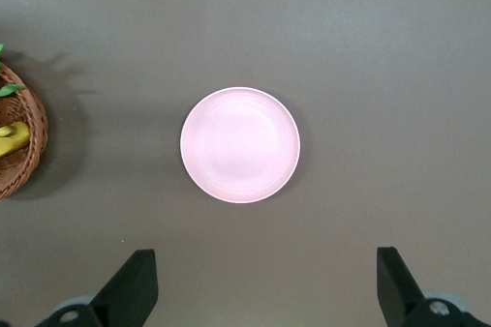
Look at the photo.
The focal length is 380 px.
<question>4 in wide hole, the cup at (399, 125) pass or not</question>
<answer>No cup visible.</answer>
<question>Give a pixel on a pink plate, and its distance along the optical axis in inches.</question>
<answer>(239, 143), 25.1 in</answer>
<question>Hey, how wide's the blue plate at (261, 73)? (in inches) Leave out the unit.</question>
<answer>Can't see any blue plate.</answer>
